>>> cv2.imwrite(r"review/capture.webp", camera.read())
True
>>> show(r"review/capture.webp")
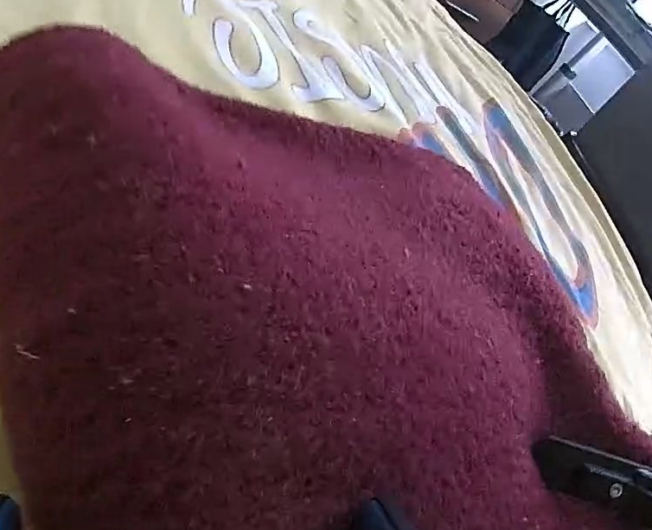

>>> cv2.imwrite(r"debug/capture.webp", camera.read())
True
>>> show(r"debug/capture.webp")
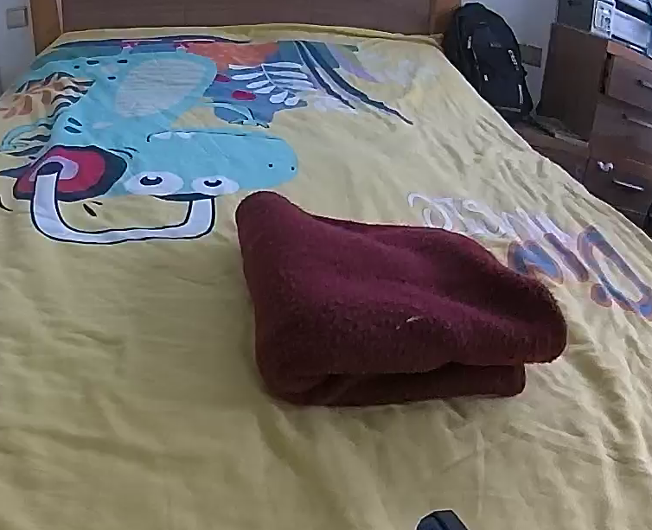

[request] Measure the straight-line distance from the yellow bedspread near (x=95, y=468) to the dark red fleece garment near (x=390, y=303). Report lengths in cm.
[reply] Approximately 25.1 centimetres
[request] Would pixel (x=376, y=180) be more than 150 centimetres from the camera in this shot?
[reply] No
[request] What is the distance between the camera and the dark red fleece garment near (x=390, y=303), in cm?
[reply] Approximately 40.6 centimetres
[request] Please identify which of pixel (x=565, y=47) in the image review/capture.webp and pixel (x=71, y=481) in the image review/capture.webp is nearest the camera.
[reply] Pixel (x=71, y=481) in the image review/capture.webp
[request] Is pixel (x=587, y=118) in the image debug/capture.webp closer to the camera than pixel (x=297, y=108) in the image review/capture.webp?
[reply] No
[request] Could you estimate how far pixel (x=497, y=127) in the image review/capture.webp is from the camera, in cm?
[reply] Approximately 50.2 centimetres
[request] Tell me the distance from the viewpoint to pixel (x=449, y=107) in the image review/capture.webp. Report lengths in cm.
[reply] Approximately 44.2 centimetres
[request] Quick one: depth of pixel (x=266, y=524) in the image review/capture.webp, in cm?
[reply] Approximately 10.4 centimetres
